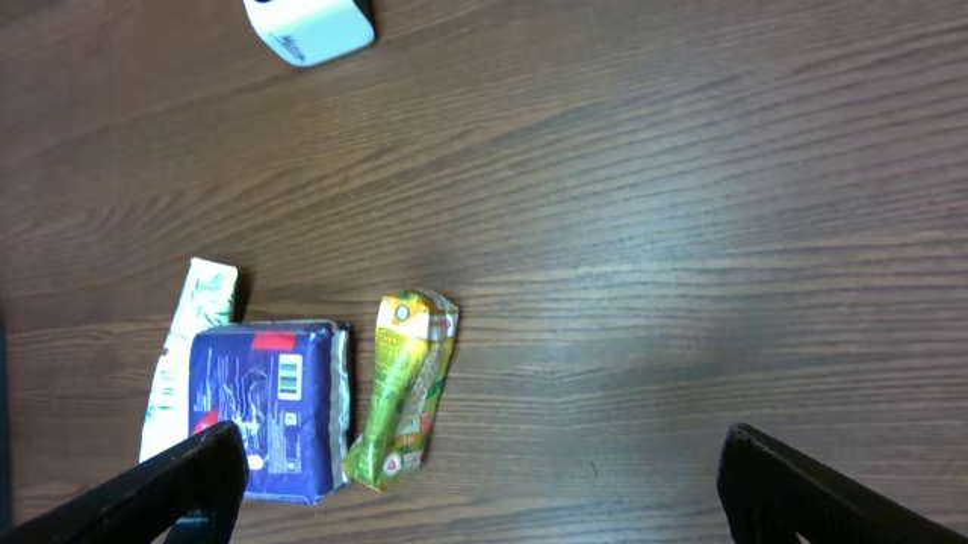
Q1. Distance of the purple packet located at (266, 375) relative to the green packet located at (418, 315)? Reply in plain English.
A1. Close to 13.4 centimeters.

Q2. Report the depth value at the purple packet located at (266, 375). Reply in plain English.
A2. Depth: 37.0 centimeters.

Q3. Quick question, how long is the green packet located at (418, 315)? Reply in plain English.
A3. 14.4 centimeters.

